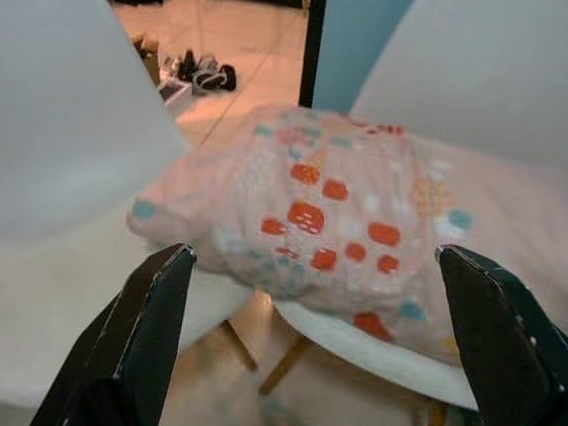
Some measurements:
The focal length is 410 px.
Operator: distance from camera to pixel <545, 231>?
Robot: 18.5 inches
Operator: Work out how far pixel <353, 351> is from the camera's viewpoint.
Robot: 20.5 inches
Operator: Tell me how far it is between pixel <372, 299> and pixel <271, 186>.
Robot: 6.8 inches
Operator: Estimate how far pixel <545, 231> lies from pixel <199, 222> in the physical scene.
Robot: 15.8 inches
